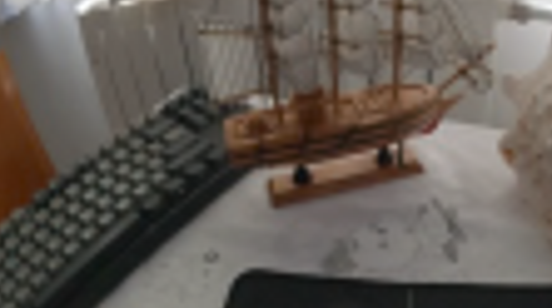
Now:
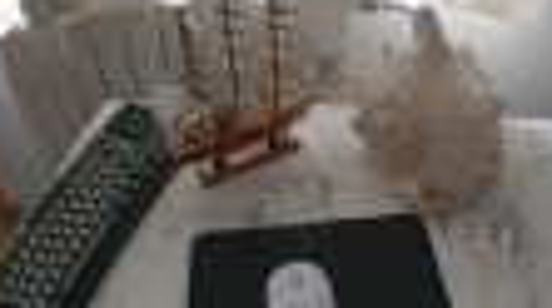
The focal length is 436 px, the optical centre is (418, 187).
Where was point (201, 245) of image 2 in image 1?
[243, 289]
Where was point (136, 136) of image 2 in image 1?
[196, 126]
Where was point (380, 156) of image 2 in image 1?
[541, 194]
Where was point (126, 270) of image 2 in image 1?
[134, 300]
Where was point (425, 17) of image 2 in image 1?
out of view
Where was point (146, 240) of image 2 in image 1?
[173, 265]
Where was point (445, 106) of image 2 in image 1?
out of view
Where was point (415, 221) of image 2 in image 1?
out of view
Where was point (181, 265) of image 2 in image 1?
out of view
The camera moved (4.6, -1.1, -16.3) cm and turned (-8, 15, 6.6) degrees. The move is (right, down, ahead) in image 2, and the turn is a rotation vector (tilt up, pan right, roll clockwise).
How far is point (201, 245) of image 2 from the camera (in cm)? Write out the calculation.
In image 1: (243, 289)
Lens distortion: too large to triangulate
Estimated depth: about 40.2 cm
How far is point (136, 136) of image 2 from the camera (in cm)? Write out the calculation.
In image 1: (196, 126)
Lens distortion: too large to triangulate
Estimated depth: about 44.9 cm
